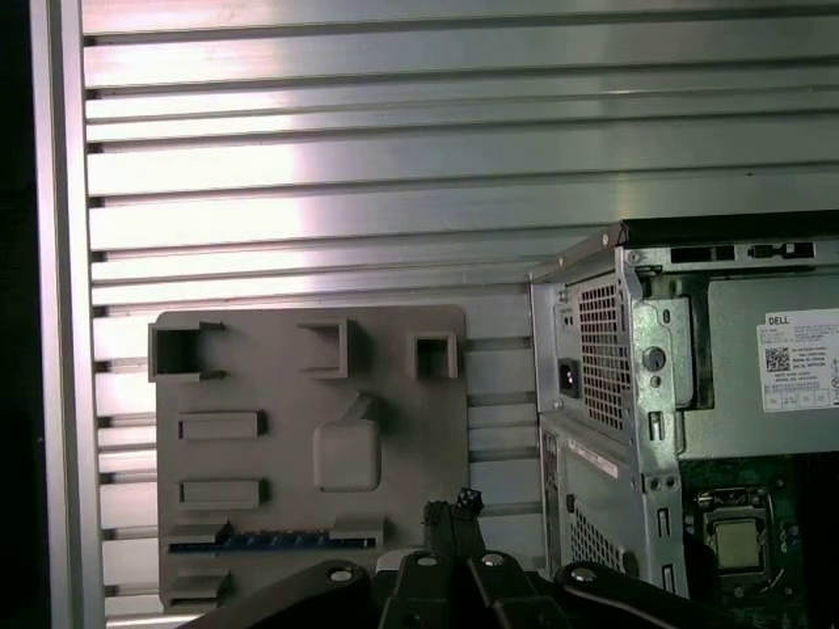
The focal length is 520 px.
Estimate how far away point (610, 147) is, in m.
0.38
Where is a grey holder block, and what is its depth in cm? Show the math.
Pixel: (348, 442)
Endpoints: (313, 442), (379, 442)
Apparent size = 379 - 313 = 66 px
Physical size ≈ 2.9 cm
Depth = focal length · physical size / apparent size = 520 · 2.9 / 66 = 22.8 cm
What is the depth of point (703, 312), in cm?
20.9
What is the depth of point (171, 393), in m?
0.36
